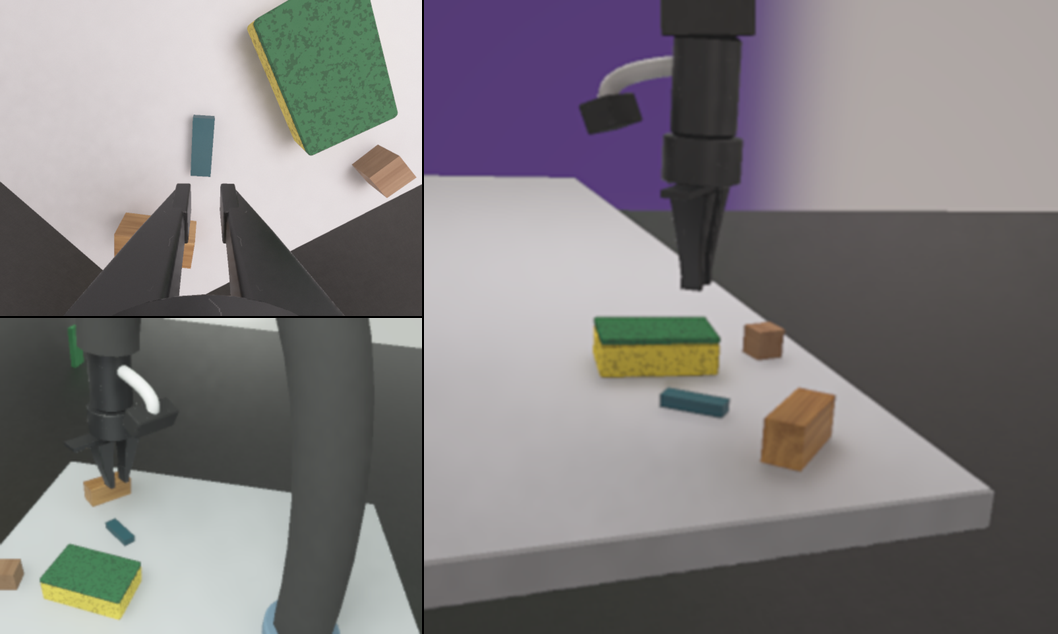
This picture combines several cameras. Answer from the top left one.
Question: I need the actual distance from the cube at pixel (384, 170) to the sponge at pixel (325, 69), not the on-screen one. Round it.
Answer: around 0.10 m

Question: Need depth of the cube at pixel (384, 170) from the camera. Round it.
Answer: around 0.20 m

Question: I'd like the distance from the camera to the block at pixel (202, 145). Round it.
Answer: around 0.21 m

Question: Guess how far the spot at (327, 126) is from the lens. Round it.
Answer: around 0.18 m

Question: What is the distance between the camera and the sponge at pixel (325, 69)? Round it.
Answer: around 0.16 m

